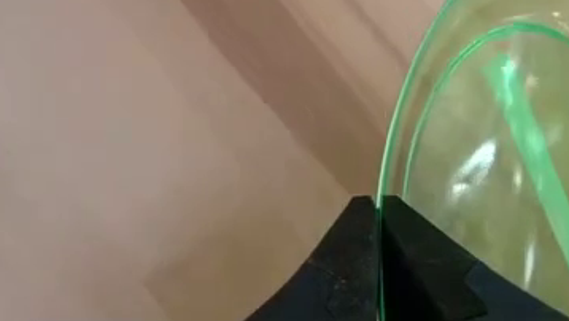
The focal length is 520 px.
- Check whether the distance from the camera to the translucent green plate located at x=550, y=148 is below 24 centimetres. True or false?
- true
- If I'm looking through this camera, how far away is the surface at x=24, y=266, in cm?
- The camera is 16 centimetres from the surface at x=24, y=266.
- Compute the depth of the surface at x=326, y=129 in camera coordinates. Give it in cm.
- Depth: 18 centimetres.
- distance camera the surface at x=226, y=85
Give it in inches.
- Looks like 7 inches.
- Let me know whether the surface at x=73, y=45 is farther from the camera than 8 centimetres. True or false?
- true
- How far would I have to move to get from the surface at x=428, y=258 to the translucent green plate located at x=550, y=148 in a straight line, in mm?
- Around 127 millimetres.
